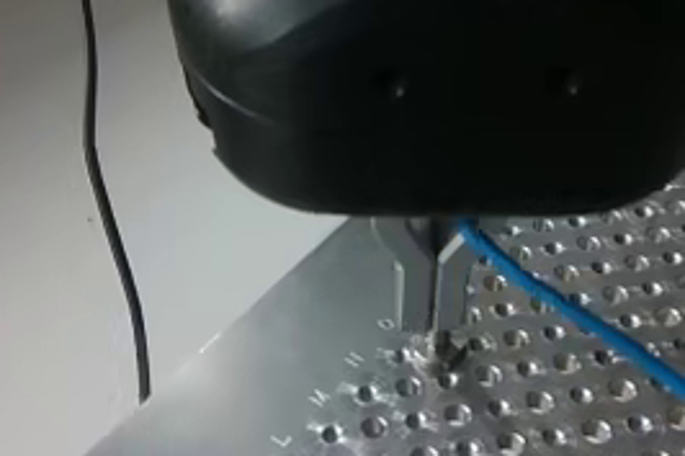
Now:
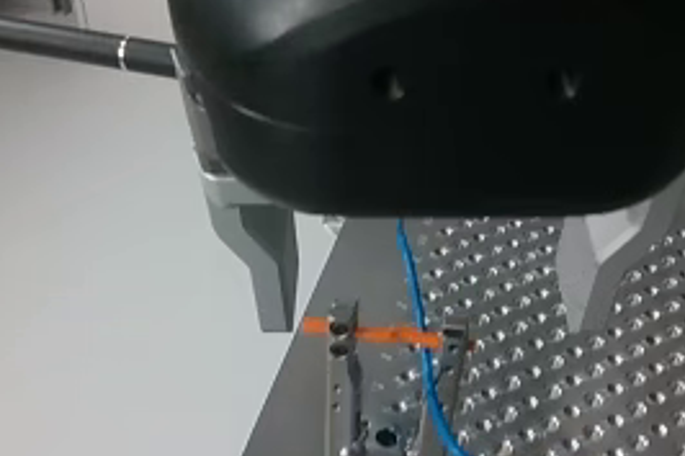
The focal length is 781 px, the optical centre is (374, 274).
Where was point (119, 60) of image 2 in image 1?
out of view
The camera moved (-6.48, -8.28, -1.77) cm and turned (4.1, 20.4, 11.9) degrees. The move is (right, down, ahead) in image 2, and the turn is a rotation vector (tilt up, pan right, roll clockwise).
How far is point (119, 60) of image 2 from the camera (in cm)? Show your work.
Same point in image 1: out of view, so can't triangulate
Depth by eye: about 69.5 cm
